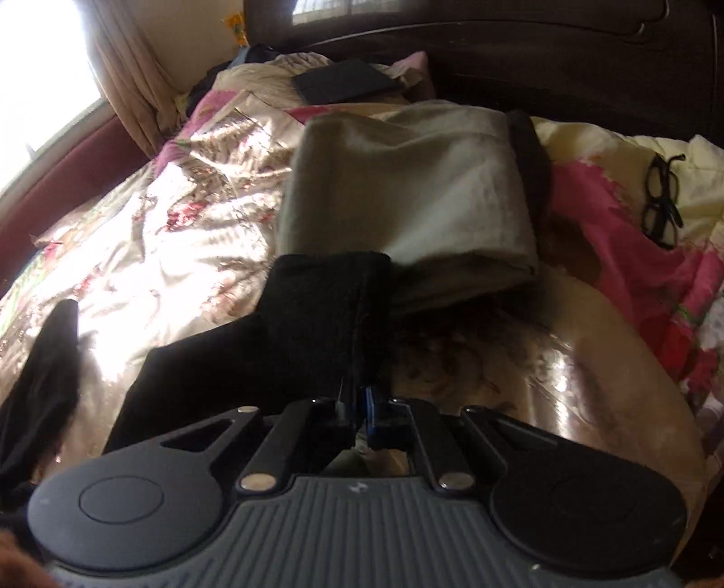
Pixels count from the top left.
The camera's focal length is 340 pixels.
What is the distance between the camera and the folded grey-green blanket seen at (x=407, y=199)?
approx. 0.242 metres
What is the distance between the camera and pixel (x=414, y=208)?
approx. 0.235 metres
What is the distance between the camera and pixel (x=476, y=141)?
approx. 0.229 metres
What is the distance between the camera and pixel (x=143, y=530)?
approx. 0.039 metres
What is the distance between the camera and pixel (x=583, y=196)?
approx. 0.226 metres
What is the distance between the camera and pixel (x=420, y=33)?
approx. 0.488 metres
